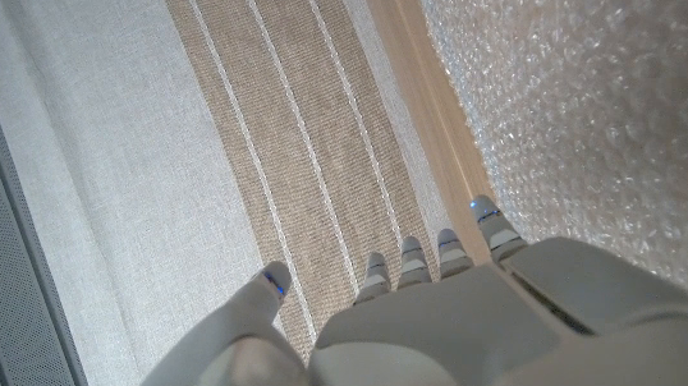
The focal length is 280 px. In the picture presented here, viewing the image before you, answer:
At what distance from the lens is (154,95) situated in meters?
0.613

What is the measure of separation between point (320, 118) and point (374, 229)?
0.226m

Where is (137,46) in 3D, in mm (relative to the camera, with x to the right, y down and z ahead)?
(-425, -275, 623)

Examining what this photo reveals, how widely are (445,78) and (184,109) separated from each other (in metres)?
0.526

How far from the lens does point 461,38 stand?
0.239m

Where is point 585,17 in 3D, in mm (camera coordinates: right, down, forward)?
(102, -68, 121)

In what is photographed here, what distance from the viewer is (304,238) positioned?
560 mm

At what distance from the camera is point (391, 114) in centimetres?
55.4

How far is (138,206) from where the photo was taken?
23.91 inches

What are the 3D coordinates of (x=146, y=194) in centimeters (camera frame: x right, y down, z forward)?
(-40.9, 0.6, 60.6)

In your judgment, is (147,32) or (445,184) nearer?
(445,184)

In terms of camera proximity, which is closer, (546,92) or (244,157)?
(546,92)

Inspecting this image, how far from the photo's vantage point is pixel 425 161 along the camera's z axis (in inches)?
21.38

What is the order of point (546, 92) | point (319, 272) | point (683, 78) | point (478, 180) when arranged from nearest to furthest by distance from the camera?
point (683, 78) → point (546, 92) → point (478, 180) → point (319, 272)

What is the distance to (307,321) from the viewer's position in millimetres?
553

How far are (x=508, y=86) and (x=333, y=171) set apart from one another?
0.392 metres

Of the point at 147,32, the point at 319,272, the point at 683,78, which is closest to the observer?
the point at 683,78

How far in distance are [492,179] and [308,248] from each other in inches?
14.89

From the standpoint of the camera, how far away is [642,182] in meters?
0.119

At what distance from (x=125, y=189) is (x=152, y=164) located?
7.8 cm

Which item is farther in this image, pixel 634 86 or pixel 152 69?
pixel 152 69

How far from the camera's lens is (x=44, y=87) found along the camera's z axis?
648 mm

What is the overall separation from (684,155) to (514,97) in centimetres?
10.1
